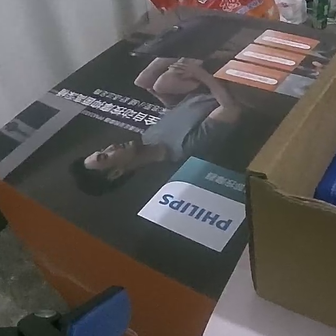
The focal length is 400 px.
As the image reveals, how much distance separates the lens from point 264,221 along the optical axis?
0.210 m

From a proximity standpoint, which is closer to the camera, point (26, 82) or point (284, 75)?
point (284, 75)

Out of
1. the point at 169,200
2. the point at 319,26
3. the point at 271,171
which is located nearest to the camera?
the point at 271,171

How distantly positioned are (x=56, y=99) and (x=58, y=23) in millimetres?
825

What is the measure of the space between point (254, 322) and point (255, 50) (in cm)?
47.2

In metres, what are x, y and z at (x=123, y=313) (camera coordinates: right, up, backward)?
(-0.017, -0.048, -0.131)

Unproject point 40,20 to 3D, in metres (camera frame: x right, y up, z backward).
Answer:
(-0.447, 0.487, -1.248)

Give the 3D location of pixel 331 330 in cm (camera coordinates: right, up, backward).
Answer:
(10.7, -11.0, -24.1)

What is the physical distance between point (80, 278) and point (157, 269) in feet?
0.853

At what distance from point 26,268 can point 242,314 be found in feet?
2.810

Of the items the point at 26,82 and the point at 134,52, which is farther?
the point at 26,82

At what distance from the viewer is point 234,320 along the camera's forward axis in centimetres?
26.4

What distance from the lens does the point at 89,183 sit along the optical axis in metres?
0.463

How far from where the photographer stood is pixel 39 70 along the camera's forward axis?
130.1 cm

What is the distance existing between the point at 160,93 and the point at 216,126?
4.79 inches

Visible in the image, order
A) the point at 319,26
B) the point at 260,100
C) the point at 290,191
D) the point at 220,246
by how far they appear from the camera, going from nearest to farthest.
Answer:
1. the point at 290,191
2. the point at 220,246
3. the point at 260,100
4. the point at 319,26

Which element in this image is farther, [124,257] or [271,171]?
[124,257]

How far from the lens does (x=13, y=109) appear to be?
125.0 centimetres

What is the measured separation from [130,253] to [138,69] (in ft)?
1.147

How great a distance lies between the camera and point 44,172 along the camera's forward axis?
49.6 centimetres

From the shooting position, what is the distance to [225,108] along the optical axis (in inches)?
20.29

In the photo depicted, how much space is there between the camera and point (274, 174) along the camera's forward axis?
20.3cm

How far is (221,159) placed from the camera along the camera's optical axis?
1.457ft
